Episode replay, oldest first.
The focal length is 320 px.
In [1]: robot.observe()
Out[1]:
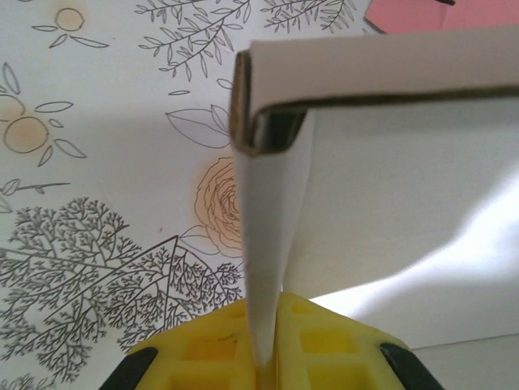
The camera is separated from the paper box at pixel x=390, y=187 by 11.5 centimetres.
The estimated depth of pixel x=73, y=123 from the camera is 10.8 centimetres.
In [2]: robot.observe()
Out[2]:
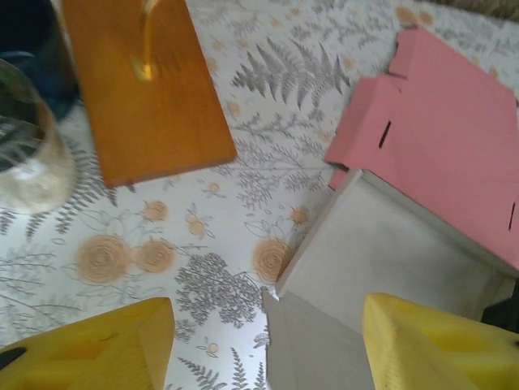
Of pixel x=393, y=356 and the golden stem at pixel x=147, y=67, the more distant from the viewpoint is the golden stem at pixel x=147, y=67.
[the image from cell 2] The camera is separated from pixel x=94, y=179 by 27.3 centimetres.
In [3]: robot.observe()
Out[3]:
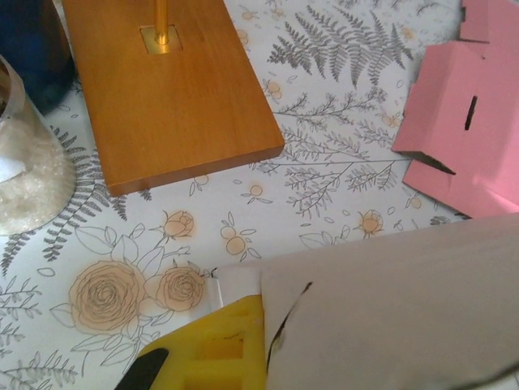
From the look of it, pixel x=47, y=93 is 19.2 centimetres from the camera.
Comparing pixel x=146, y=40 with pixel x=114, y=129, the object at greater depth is pixel x=146, y=40.
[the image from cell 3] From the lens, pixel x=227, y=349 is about 7.3 centimetres away.
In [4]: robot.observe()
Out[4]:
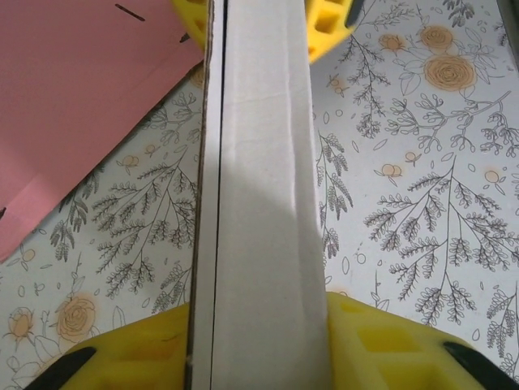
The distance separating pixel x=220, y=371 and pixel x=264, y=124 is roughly 6.4 centimetres.
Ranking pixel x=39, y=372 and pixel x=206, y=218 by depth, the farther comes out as pixel x=39, y=372.
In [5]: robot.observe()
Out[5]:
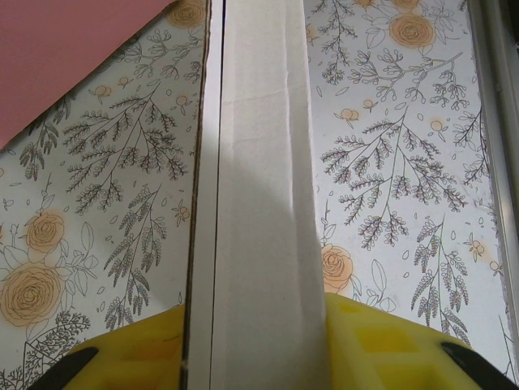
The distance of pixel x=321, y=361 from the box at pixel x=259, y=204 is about 4.1 centimetres.
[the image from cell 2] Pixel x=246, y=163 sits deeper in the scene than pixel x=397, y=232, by 4.4 centimetres.
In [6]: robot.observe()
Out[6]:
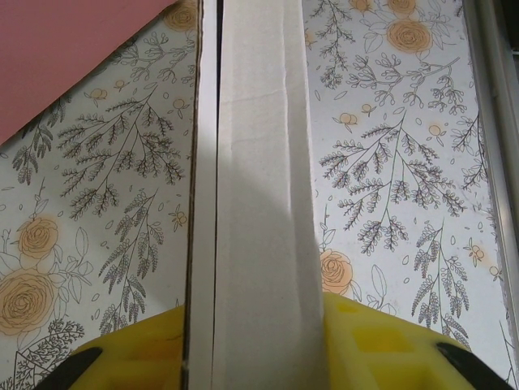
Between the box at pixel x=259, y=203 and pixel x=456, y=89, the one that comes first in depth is the box at pixel x=259, y=203.
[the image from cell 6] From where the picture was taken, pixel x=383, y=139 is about 24.1 centimetres away.
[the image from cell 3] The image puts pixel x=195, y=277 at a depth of 19.5 centimetres.
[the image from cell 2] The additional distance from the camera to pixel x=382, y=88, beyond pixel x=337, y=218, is 9.2 centimetres.
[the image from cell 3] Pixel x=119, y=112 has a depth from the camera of 20.3 centimetres.
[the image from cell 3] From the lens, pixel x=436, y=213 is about 25.6 centimetres away.
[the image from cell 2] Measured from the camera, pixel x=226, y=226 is 29.6 centimetres away.
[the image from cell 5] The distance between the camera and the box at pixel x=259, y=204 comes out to 8.4 centimetres.
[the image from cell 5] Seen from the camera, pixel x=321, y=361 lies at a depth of 7.4 centimetres.
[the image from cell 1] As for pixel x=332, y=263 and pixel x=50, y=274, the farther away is pixel x=332, y=263.
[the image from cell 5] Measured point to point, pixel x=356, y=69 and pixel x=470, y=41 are 10.6 centimetres apart.
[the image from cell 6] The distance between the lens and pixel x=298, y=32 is 10.3 centimetres.
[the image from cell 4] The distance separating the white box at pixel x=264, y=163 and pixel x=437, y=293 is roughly 16.5 centimetres.
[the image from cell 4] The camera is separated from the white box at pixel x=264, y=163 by 8.8 centimetres.
